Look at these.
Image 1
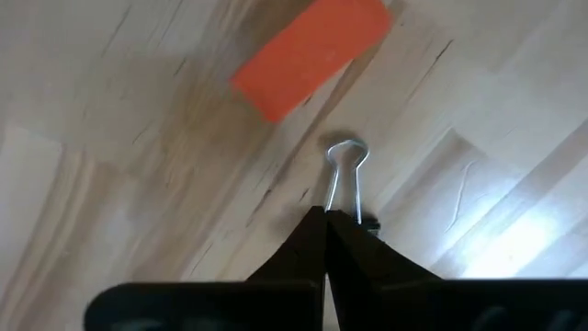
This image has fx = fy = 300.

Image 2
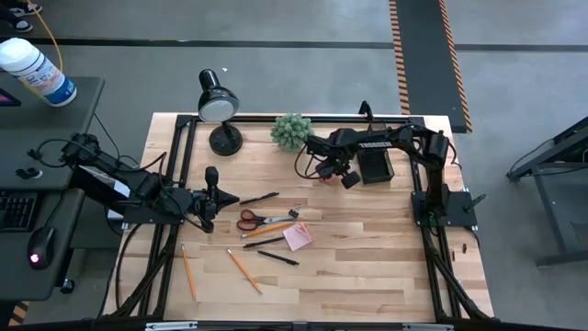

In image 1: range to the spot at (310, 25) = 85 mm
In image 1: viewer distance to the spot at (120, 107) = 91 mm
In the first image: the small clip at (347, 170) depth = 110 mm
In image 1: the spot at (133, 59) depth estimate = 86 mm
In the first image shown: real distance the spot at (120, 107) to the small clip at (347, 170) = 78 mm
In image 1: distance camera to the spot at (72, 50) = 83 mm
